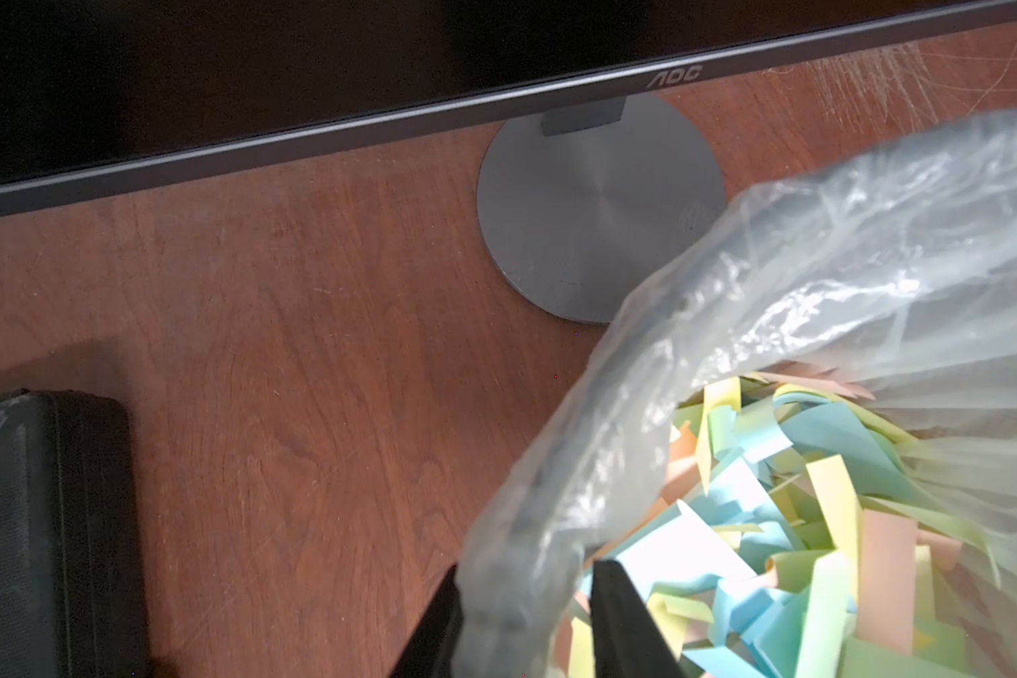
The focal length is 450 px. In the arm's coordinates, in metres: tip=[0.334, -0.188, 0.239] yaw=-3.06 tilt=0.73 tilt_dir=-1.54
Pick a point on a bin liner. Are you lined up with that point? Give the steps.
Bin liner: pixel (883, 253)
Where the gripper would land if lowered vertically: (542, 567)
Offset right in the image: about 0.081 m
Offset up in the image: about 0.063 m
Image right, in the arm's axes = (cos(yaw), sin(yaw)) = (cos(-3.06), sin(-3.06)) = (-0.997, -0.082)
Image up, in the arm's axes = (-sin(yaw), cos(yaw)) = (0.082, -0.997)
Move = offset right * image right + offset up * image up = 0.081 * (-0.997, -0.082) + 0.063 * (0.082, -0.997) = (-0.076, -0.069) m
Target = tip + move = (0.334, -0.188) + (-0.076, -0.069) = (0.258, -0.257) m
Distance to move = sqrt((-0.076)^2 + (-0.069)^2) = 0.103 m
Lined up (within 0.02 m)? 0.103 >= 0.02, so no
